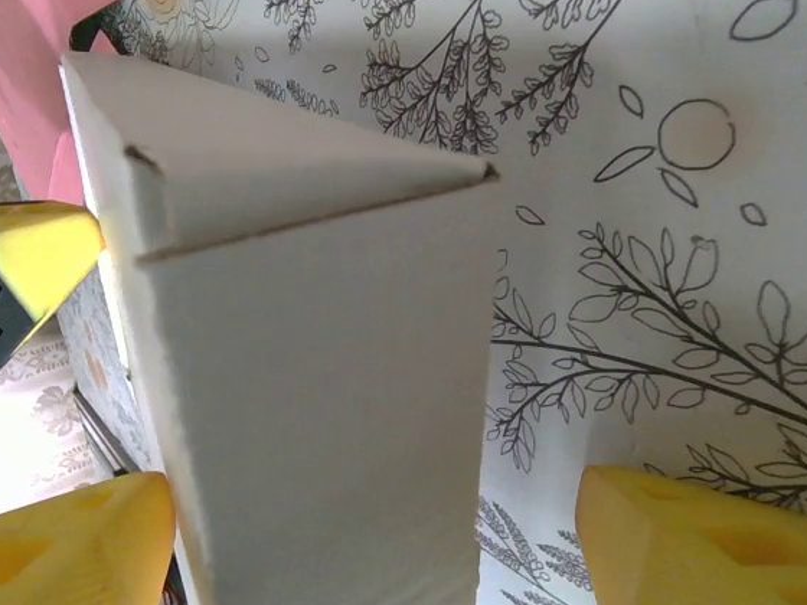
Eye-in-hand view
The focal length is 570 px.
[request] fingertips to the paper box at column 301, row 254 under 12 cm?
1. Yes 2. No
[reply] 1.
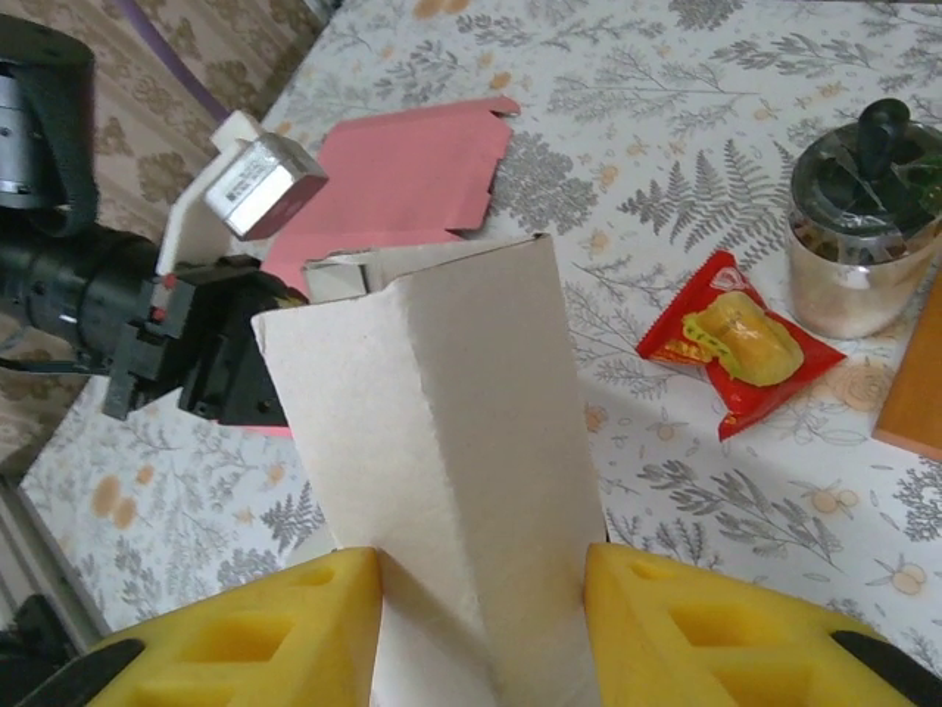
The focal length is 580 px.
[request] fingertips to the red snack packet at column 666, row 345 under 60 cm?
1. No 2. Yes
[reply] 2.
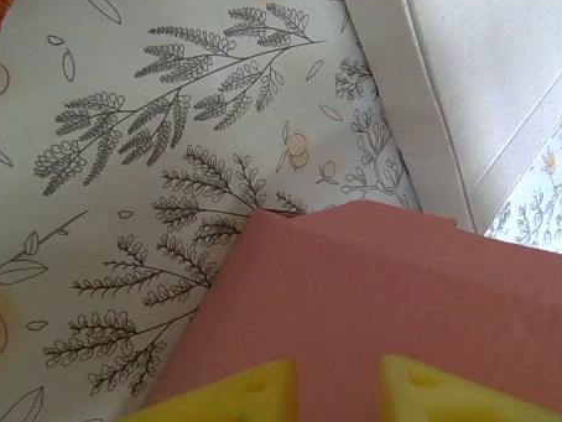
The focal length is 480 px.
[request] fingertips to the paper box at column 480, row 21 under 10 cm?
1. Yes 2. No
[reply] 2.
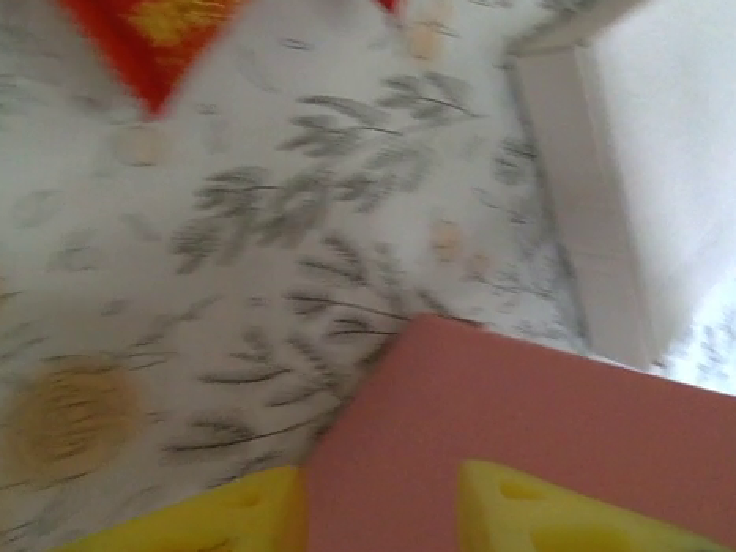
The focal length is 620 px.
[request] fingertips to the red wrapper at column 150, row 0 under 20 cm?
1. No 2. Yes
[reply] 2.
